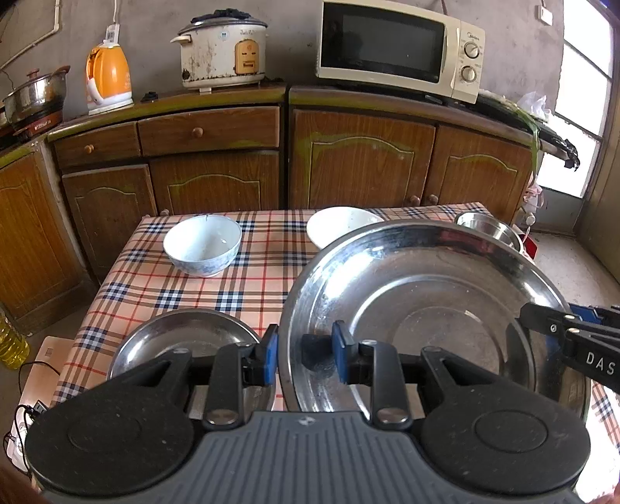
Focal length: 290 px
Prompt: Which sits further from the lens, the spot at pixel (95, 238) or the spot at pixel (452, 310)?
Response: the spot at pixel (95, 238)

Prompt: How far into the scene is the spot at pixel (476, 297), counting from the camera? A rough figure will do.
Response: 8 inches

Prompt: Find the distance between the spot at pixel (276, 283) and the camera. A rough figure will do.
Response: 18 inches

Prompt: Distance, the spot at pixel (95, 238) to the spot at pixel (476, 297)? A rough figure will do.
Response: 43 inches

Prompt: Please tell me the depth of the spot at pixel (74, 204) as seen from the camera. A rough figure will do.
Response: 29 inches

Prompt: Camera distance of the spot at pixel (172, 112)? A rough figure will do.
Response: 24 inches

